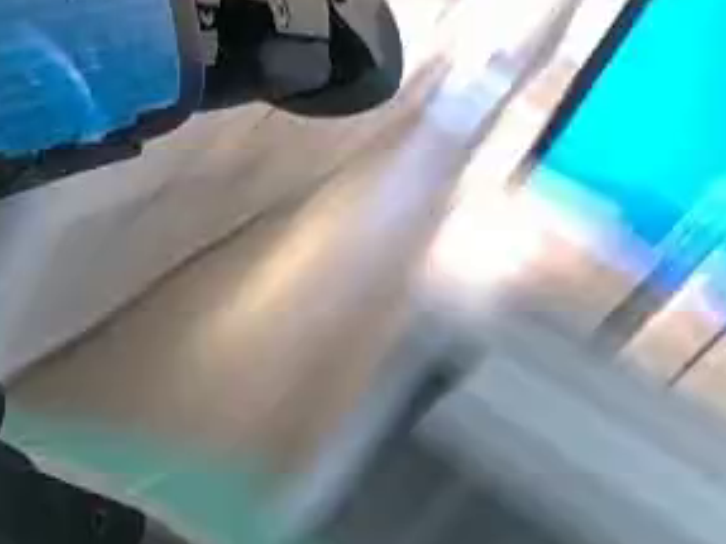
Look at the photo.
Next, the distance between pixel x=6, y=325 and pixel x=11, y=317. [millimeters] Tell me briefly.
Roughly 15 millimetres.

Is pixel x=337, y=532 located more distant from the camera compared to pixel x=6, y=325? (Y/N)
N

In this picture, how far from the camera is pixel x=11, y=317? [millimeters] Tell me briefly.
It's roughly 1414 millimetres from the lens.

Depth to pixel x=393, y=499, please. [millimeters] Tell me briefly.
Pixel x=393, y=499 sits about 1163 millimetres away.

